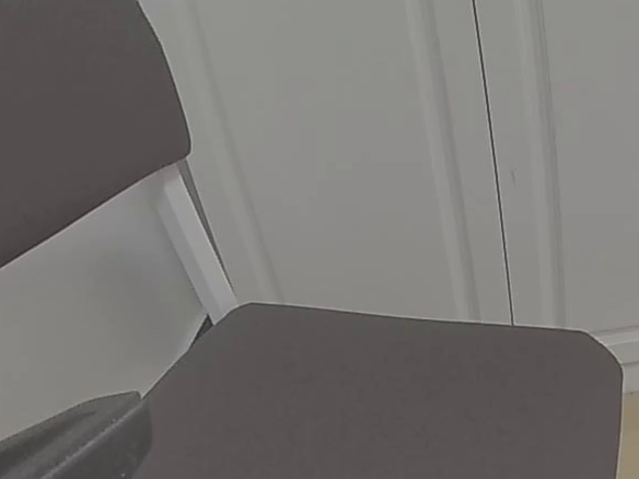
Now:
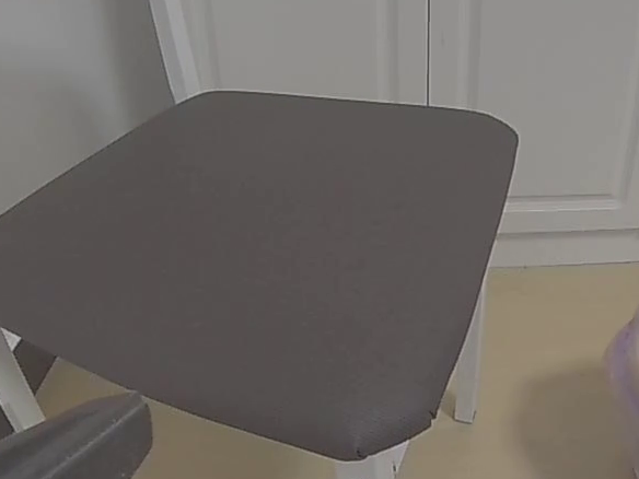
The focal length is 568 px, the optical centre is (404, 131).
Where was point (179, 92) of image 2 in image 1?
[212, 308]
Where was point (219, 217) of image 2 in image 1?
out of view
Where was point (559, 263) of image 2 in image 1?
out of view
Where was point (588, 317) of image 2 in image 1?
out of view
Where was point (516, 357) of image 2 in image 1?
out of view
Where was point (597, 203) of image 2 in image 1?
out of view
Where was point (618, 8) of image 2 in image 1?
out of view
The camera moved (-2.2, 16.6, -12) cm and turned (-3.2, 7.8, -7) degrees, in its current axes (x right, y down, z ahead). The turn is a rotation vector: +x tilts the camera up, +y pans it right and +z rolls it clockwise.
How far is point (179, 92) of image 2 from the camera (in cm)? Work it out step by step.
Same point in image 1: (212, 308)
Lens distortion: too large to triangulate
Estimated depth ≈ 63.8 cm
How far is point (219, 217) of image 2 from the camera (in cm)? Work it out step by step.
Same point in image 1: out of view, so can't triangulate
Estimated depth ≈ 38.6 cm
